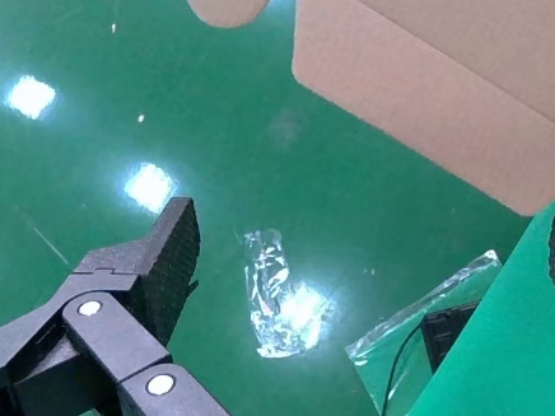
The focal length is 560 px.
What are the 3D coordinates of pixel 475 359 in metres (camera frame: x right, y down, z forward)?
(0.113, 0.087, 0.308)

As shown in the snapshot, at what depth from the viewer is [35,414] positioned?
105mm

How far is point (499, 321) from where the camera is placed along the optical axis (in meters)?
0.304

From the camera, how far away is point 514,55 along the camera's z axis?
23.2 centimetres

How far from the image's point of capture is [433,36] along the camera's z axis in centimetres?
23.3

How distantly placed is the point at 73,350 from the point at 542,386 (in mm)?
264

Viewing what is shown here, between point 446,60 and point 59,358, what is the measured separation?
19.5 cm

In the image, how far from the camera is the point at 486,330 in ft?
1.008

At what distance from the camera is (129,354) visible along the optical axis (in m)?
0.097

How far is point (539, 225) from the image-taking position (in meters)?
0.300

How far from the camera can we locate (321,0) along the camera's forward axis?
0.235m

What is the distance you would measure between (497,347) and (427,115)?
0.484 feet

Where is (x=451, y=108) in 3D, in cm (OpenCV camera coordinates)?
(7.7, -4.4, 23.8)

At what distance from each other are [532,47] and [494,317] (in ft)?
0.503

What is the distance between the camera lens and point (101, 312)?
109 mm

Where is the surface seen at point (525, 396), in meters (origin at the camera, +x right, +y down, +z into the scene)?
(0.135, 0.103, 0.291)

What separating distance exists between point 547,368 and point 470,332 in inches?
1.78

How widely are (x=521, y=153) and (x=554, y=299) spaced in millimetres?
100
